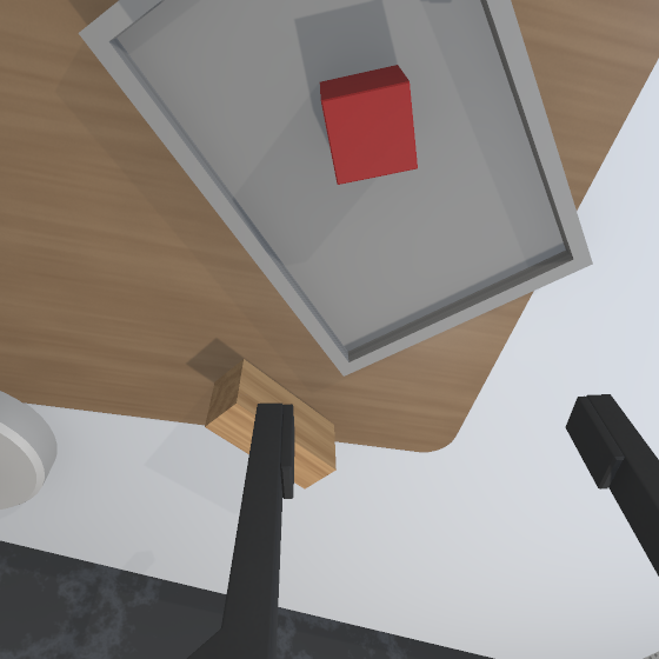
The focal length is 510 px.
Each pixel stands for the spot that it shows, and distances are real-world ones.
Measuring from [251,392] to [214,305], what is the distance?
46mm

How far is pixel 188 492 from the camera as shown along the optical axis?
328 millimetres

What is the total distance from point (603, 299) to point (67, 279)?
0.250 m

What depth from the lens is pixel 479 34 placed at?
0.175m

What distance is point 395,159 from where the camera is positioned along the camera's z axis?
172 mm

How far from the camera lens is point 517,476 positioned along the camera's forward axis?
1.073 feet

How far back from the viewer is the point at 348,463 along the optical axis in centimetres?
31.5

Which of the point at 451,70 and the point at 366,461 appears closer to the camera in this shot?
the point at 451,70

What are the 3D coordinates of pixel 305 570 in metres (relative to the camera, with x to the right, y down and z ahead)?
(-0.018, 0.182, 0.389)

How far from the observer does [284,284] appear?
0.729 feet

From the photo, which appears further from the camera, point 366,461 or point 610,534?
point 610,534

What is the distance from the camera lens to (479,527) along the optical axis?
1.185ft

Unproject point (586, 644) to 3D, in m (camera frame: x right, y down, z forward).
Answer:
(0.242, 0.296, 0.483)

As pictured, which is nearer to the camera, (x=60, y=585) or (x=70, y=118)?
(x=70, y=118)

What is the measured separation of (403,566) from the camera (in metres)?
0.390

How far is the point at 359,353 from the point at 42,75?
0.169 meters

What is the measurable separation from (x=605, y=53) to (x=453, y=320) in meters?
0.116
